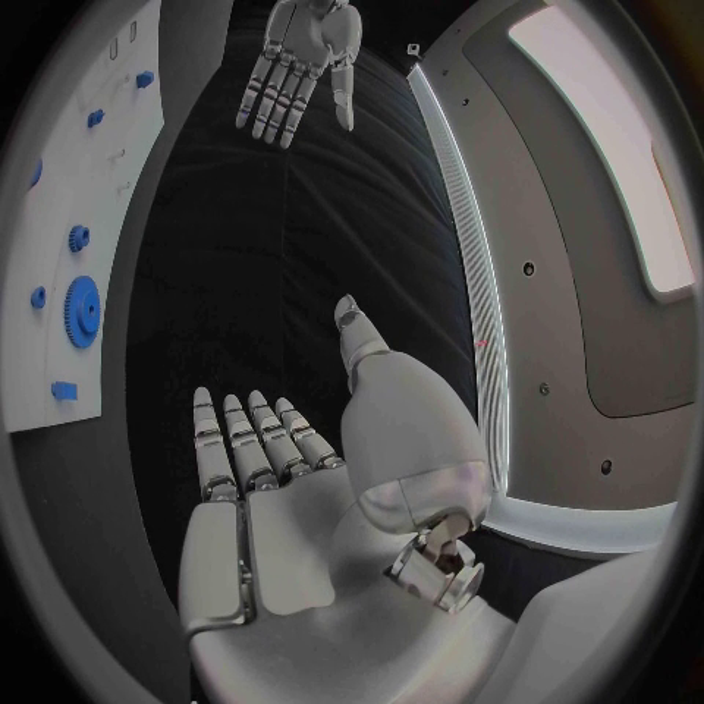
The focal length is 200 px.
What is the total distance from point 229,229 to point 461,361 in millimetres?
1208

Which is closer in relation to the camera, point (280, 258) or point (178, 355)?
point (178, 355)

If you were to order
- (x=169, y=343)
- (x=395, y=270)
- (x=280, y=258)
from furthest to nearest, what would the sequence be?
1. (x=395, y=270)
2. (x=280, y=258)
3. (x=169, y=343)

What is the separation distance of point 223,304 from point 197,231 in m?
0.219

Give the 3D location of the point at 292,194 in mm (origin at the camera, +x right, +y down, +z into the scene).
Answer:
(-201, -473, 629)

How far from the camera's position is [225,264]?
49.6 centimetres

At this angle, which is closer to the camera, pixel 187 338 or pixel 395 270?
pixel 187 338

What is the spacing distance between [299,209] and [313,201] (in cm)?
6.7

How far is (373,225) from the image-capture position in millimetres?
805

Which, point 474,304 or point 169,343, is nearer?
point 169,343

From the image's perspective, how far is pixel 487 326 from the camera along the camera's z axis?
1042 mm

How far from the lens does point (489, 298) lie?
1042 millimetres

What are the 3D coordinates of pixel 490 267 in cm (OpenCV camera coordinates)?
(93.3, -44.3, 103.5)

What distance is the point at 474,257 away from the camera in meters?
1.135

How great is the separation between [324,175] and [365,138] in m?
0.488

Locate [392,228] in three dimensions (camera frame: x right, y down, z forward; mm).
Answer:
(221, -483, 867)

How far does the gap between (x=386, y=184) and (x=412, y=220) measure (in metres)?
0.218

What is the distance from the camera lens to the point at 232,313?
1.634 ft

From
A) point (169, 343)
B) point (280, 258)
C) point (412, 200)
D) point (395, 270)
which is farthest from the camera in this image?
point (412, 200)

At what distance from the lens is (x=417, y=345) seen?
0.843m

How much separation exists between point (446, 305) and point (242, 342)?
101.3 centimetres

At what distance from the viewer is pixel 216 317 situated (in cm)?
47.4

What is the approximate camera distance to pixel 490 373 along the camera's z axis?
1005 mm
